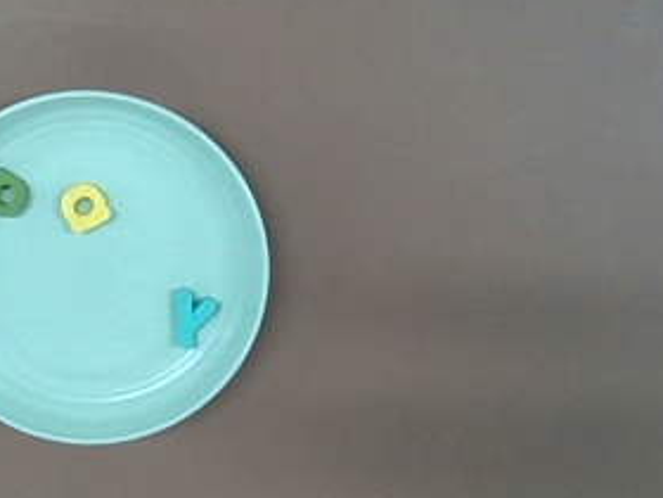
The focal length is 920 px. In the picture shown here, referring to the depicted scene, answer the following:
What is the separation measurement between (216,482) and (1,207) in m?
0.209

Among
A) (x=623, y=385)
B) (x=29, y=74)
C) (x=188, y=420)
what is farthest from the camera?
(x=623, y=385)

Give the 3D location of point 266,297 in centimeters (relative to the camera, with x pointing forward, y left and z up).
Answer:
(53.3, 3.9, -2.8)

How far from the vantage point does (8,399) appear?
0.506 meters

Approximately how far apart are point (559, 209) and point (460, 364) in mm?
105

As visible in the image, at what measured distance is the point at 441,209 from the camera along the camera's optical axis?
21.30 inches

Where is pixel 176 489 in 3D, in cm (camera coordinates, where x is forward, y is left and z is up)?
(54.9, 9.4, -14.6)

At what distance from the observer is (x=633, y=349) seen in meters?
0.575

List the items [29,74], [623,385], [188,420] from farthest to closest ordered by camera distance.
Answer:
[623,385] → [188,420] → [29,74]

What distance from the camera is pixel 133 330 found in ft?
1.713

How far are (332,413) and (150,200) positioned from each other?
16.7cm

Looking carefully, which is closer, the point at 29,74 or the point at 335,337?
the point at 29,74

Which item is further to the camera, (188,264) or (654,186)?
(654,186)

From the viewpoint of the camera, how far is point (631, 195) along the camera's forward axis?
55.7 cm

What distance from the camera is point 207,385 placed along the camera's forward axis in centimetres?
51.8

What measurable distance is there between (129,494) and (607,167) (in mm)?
338

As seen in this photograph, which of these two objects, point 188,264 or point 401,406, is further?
point 401,406

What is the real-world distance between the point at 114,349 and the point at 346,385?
5.45 inches

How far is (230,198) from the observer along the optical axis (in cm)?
50.3

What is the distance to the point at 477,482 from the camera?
0.577m

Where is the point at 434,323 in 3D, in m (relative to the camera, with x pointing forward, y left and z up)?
(0.554, -0.058, -0.044)

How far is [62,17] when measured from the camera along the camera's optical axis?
0.486 m

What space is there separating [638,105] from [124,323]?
315mm
